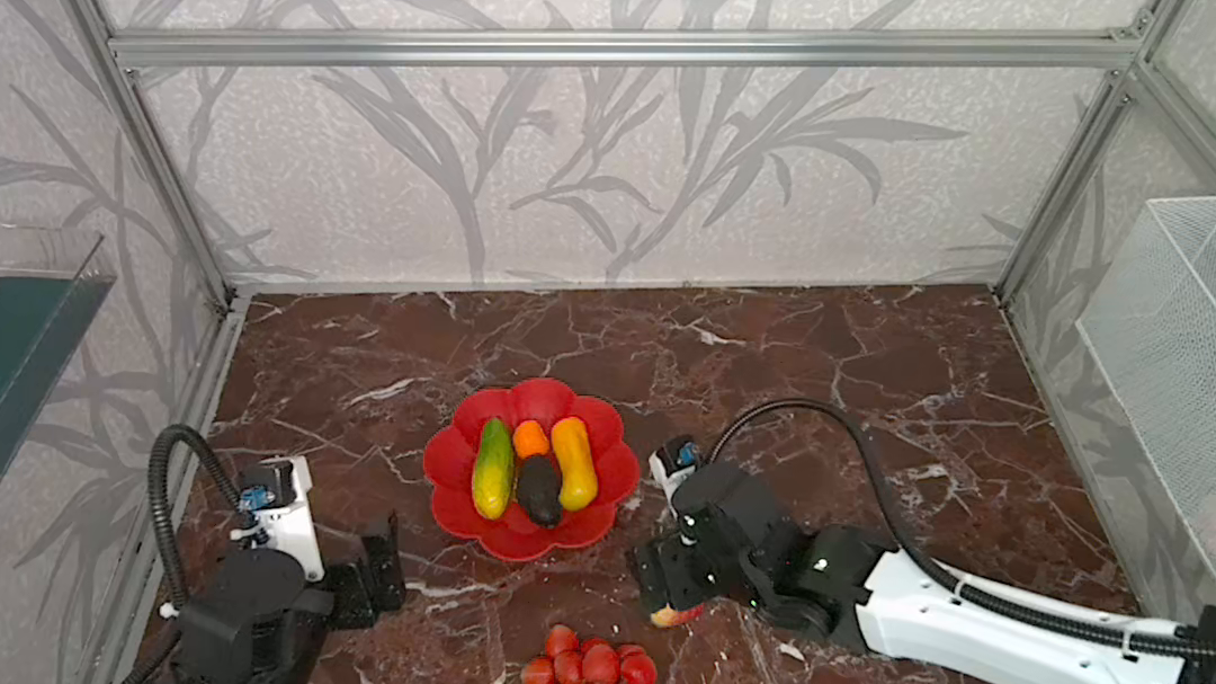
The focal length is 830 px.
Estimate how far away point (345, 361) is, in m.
1.158
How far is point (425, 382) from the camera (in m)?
1.133
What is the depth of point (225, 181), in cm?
112.6
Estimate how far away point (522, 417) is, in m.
1.064
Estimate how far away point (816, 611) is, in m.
0.583
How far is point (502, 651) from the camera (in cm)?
89.5
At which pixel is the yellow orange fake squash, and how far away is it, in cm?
(580, 486), 98.0 cm
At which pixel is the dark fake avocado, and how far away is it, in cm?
(539, 481), 97.8 cm
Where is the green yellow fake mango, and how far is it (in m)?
(492, 462), 0.997 m
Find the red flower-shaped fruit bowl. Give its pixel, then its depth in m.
(448, 462), 1.014 m
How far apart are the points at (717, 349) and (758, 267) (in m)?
0.175
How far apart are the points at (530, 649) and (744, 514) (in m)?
0.377
